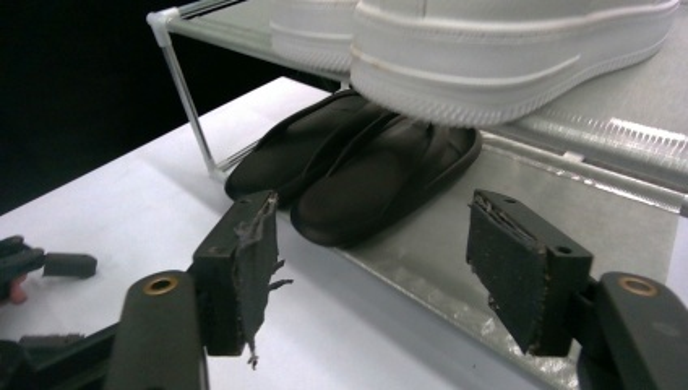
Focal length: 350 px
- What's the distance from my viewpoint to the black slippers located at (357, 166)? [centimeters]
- The camera is 38.5 cm from the black slippers located at (357, 166).
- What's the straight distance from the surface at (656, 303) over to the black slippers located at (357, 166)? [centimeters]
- Looks like 33.0 cm.
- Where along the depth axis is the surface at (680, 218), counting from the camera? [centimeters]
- The surface at (680, 218) sits about 34.2 cm away.
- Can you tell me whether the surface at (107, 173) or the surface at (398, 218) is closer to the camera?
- The surface at (398, 218) sits closer.
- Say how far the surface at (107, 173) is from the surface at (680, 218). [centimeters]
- I'd say 66.4 cm.
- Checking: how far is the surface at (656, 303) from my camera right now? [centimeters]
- It's 6.0 cm away.
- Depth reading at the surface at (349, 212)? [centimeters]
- The surface at (349, 212) sits about 33.6 cm away.
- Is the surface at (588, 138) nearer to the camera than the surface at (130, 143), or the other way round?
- The surface at (588, 138), by the look of it.
